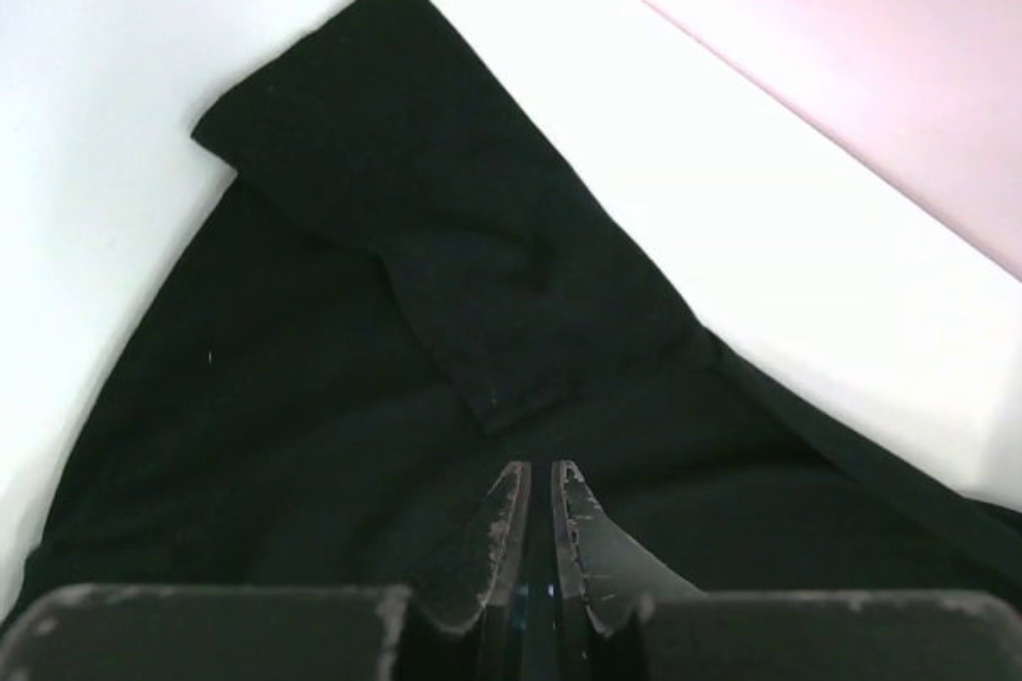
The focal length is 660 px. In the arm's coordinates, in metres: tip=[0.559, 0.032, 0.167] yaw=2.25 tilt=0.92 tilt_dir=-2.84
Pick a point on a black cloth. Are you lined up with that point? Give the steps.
Black cloth: at (407, 309)
Going straight down, the gripper lands at: (393, 426)
Gap right in the image ≈ 0.006 m
Gap up in the image ≈ 0.049 m
Image right, in the arm's axes = (cos(yaw), sin(yaw)) = (cos(2.25), sin(2.25)) = (-0.628, 0.778)
Image up, in the arm's axes = (-sin(yaw), cos(yaw)) = (-0.778, -0.628)
Move = gap right × image right + gap up × image up = 0.006 × (-0.628, 0.778) + 0.049 × (-0.778, -0.628) = (-0.042, -0.026) m
Target = tip + move = (0.559, 0.032) + (-0.042, -0.026) = (0.517, 0.006) m
Distance to move = √((-0.042)² + (-0.026)²) = 0.049 m
Lined up (within 0.02 m)? 0.049 ≥ 0.02, so no
